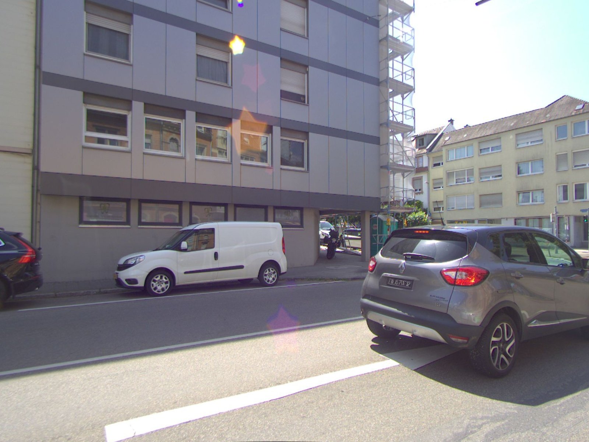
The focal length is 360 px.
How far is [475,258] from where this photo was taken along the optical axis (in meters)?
3.93

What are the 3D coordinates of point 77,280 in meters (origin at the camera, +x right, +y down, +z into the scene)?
(-6.64, 1.75, 10.78)

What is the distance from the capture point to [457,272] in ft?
12.7

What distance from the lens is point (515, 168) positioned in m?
40.2

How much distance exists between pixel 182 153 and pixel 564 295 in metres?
11.2

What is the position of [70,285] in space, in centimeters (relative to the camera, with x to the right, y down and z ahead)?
(-628, 174, 987)

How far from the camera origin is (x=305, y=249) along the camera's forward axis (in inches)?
618

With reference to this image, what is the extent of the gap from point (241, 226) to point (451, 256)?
22.6ft

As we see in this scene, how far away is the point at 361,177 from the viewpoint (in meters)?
16.8

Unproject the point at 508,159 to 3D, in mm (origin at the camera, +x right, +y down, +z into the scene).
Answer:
(23142, -6384, 40273)

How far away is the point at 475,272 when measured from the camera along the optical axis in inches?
148

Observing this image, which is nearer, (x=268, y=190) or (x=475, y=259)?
(x=475, y=259)

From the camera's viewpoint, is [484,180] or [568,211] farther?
[484,180]

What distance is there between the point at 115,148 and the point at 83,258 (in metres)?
3.43

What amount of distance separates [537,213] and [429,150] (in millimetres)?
16622

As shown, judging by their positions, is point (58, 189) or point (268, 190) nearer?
point (58, 189)

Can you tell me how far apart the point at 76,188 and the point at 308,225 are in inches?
351

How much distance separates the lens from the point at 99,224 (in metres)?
11.3

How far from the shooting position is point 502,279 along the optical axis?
3.98 metres

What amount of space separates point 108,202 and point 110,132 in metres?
2.14

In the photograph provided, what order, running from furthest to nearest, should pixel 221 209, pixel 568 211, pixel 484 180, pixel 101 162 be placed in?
pixel 484 180 > pixel 568 211 > pixel 221 209 > pixel 101 162

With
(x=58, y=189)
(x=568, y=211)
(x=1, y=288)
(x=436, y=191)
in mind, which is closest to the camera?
(x=1, y=288)

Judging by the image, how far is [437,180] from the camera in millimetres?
50271
